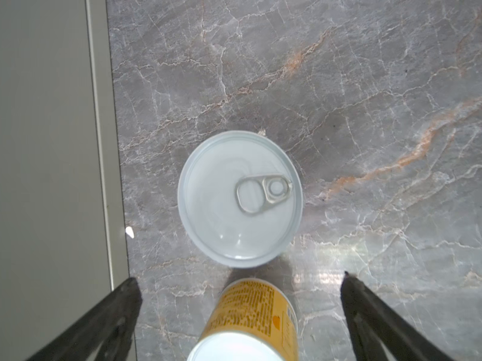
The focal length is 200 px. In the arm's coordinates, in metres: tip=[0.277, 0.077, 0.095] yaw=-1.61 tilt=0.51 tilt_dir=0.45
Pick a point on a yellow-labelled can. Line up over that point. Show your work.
Yellow-labelled can: pixel (251, 315)
Going straight down, the gripper lands at: (251, 261)
Offset right in the image ≈ -0.003 m
Offset up in the image ≈ -0.043 m
Image right, in the arm's axes = (cos(yaw), sin(yaw)) = (cos(-1.61), sin(-1.61)) = (-0.039, -0.999)
Image up, in the arm's axes = (-sin(yaw), cos(yaw)) = (0.999, -0.039)
Move = offset right × image right + offset up × image up = -0.003 × (-0.039, -0.999) + (-0.043) × (0.999, -0.039) = (-0.043, 0.005) m
New position = tip + move = (0.277, 0.077) + (-0.043, 0.005) = (0.234, 0.082) m
Distance to move = √((-0.043)² + 0.005²) = 0.043 m
Lined up before the move (within 0.02 m)? 0.043 ≥ 0.02, so no
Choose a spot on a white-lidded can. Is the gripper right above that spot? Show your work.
White-lidded can: pixel (239, 200)
Going straight down, the gripper lands at: (251, 261)
Offset right in the image ≈ -0.007 m
Offset up in the image ≈ 0.035 m
Image right, in the arm's axes = (cos(yaw), sin(yaw)) = (cos(-1.61), sin(-1.61)) = (-0.039, -0.999)
Image up, in the arm's axes = (-sin(yaw), cos(yaw)) = (0.999, -0.039)
Move = offset right × image right + offset up × image up = -0.007 × (-0.039, -0.999) + 0.035 × (0.999, -0.039) = (0.035, 0.006) m
New position = tip + move = (0.277, 0.077) + (0.035, 0.006) = (0.312, 0.083) m
Distance to move = √(0.035² + 0.006²) = 0.036 m
Lined up (within 0.02 m)? 0.036 ≥ 0.02, so no
